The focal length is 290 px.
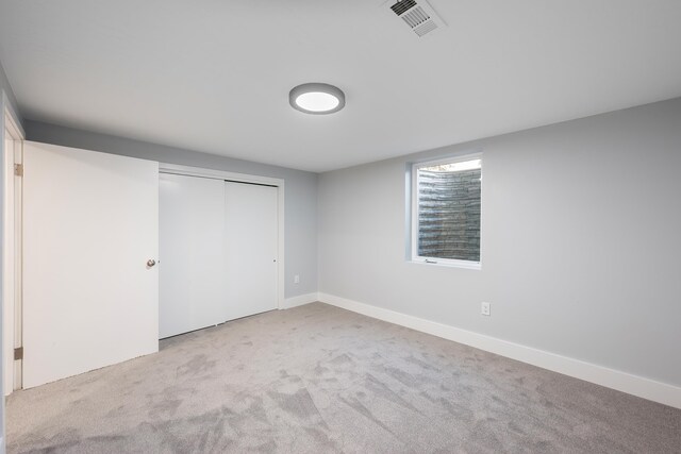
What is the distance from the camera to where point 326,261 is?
4.89 metres

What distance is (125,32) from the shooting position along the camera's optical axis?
140 cm

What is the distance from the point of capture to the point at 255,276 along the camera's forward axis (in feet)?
14.1

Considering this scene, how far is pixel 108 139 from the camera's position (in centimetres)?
298

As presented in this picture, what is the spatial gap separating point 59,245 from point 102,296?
1.85 feet

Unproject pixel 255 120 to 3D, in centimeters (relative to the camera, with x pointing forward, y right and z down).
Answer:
(256, -75, -94)

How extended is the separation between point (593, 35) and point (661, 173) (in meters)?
1.48

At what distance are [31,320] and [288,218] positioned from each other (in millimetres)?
2960

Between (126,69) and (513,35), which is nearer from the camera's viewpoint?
(513,35)

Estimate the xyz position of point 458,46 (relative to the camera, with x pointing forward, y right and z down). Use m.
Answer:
(1.51, 0.62, -0.95)

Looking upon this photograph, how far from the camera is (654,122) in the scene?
7.16 feet

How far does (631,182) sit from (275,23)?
2.83 meters

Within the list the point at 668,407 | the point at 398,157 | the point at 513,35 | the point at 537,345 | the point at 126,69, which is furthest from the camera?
the point at 398,157

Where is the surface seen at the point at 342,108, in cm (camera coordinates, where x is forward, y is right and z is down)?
(226, 1, -93)

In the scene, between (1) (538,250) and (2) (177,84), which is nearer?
(2) (177,84)

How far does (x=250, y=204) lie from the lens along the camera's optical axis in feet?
13.9

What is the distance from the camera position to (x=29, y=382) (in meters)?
2.33

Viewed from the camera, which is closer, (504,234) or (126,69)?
(126,69)

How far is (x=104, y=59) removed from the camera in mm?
1631

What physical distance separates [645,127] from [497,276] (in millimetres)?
1663

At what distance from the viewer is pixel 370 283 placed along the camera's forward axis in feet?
13.8

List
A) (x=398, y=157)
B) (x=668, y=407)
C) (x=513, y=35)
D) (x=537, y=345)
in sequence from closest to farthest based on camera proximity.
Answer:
(x=513, y=35), (x=668, y=407), (x=537, y=345), (x=398, y=157)

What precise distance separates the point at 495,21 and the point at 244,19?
45.6 inches
